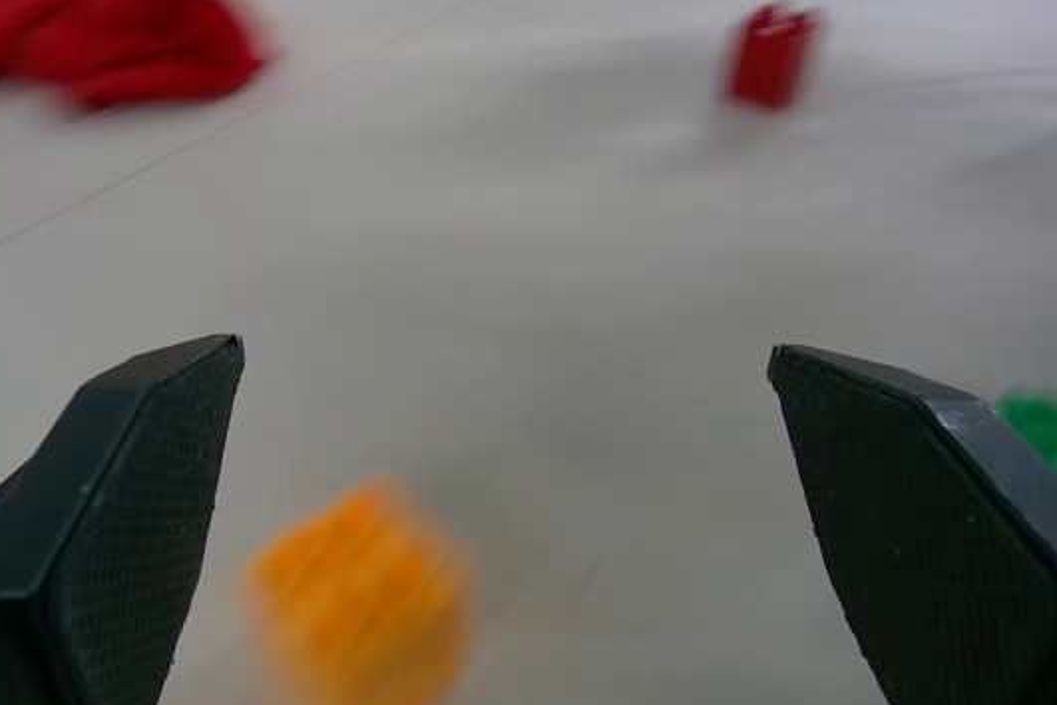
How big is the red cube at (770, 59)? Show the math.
True size ≈ 4.5 cm
Opposite edges: (760, 103), (784, 5)
Size in pixels = sqrt((784 - 760)^2 + (103 - 5)^2) = 101 px
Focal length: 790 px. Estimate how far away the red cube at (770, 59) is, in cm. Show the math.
Depth = focal length * true size / size in pixels = 790 * 4.5 / 101 = 35.2 cm
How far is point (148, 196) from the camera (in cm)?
32.2
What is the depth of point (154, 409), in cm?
7.2
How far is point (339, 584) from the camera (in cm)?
14.4
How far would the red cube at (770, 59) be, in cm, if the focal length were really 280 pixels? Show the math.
Depth = focal length * true size / size in pixels = 280 * 4.5 / 101 = 12.5 cm
